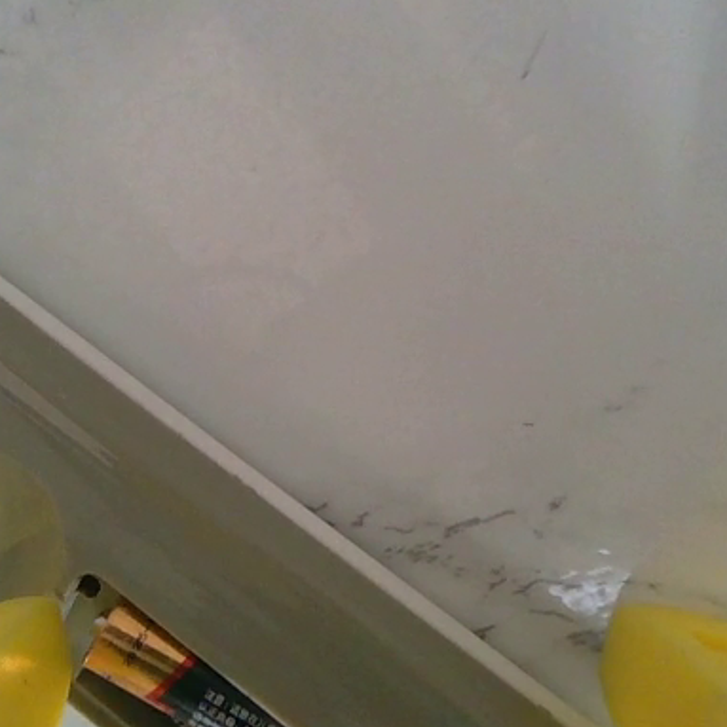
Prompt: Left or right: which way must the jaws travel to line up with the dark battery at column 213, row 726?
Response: left

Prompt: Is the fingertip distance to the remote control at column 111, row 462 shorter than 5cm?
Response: yep

